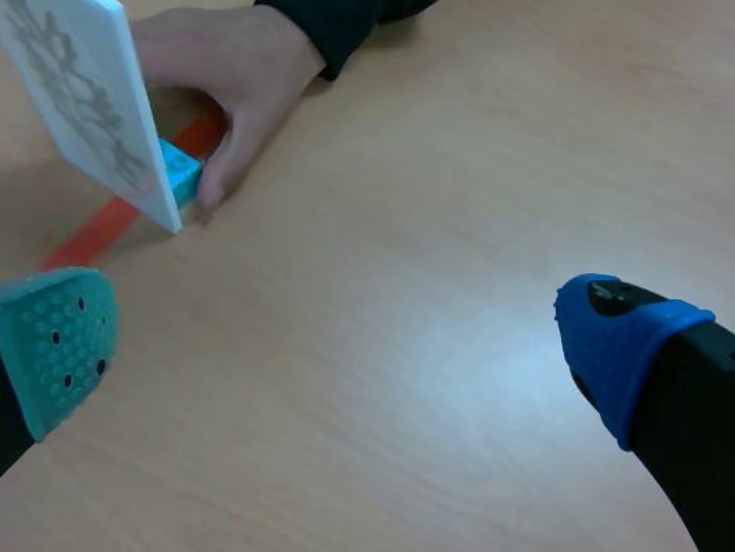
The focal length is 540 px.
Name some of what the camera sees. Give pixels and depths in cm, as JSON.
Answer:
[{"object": "card", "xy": [69, 83], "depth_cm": 24.6}]

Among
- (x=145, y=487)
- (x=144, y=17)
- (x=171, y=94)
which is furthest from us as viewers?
(x=144, y=17)

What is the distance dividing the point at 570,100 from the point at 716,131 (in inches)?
4.71

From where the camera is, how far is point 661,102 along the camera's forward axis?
1.350 feet

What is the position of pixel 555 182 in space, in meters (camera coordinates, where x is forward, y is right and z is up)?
(0.366, 0.129, 0.064)

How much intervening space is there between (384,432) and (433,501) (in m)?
0.042

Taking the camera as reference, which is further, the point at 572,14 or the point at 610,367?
the point at 572,14

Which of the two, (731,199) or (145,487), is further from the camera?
(731,199)

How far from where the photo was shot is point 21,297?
0.296 ft

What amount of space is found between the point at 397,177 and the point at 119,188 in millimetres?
167

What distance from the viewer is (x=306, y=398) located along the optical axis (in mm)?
286

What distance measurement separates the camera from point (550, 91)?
403 mm

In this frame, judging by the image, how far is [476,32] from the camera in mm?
420

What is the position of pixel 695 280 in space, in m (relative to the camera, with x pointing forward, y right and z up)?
(0.345, 0.217, -0.003)

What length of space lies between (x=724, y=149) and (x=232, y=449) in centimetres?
40.6

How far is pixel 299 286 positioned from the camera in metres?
0.312

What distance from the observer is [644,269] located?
0.345 m

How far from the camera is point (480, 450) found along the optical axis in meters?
0.285
